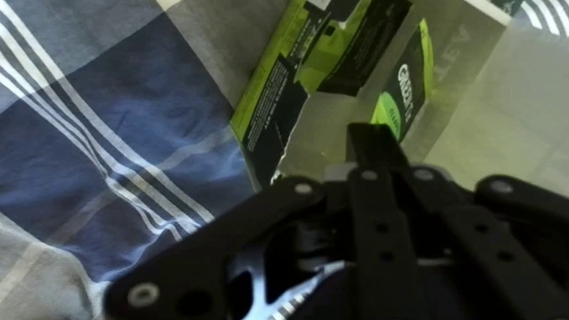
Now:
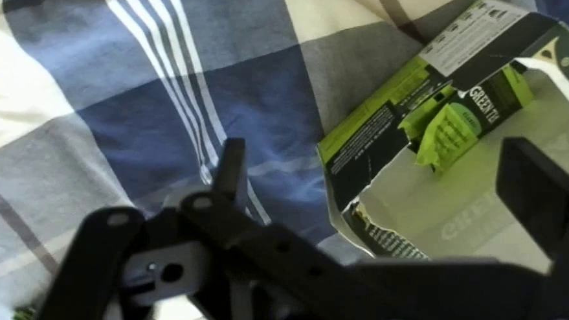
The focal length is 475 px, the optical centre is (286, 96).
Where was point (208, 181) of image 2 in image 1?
[121, 193]
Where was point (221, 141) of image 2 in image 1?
[116, 145]
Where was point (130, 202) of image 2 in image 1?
[43, 243]
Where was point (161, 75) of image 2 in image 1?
[20, 94]
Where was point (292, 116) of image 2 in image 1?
[186, 92]
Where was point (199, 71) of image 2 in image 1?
[60, 77]
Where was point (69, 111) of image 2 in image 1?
out of view
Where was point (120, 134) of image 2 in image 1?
out of view
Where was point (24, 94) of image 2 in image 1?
out of view
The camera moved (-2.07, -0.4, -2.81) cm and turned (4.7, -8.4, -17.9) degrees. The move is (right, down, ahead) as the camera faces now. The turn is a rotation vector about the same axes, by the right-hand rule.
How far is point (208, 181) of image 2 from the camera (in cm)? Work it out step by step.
In image 1: (121, 193)
Lens distortion: small
With the camera's turn undone = (121, 193) rotated by (-4.7, 8.4, 17.9) degrees = (166, 185)
Parallax in x = 166 - 208 = -42 px
Pixels from centre = 166 - 286 = -120 px
Depth = (focal length * move right - pixels from centre * move ahead) / parallax = (475 * (-2.07) - (-120) * (-2.81)) / (-42) = (-983.25 - 337.2) / (-42) = -1320.45 / (-42) = 31.4 cm
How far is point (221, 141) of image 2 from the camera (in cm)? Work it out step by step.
In image 1: (116, 145)
Lens distortion: small
With the camera's turn undone = (116, 145) rotated by (-4.7, 8.4, 17.9) degrees = (177, 139)
Parallax in x = 177 - 221 = -44 px
Pixels from centre = 177 - 286 = -109 px
Depth = (focal length * move right - pixels from centre * move ahead) / parallax = (475 * (-2.07) - (-109) * (-2.81)) / (-44) = (-983.25 - 306.29) / (-44) = -1289.54 / (-44) = 29.3 cm
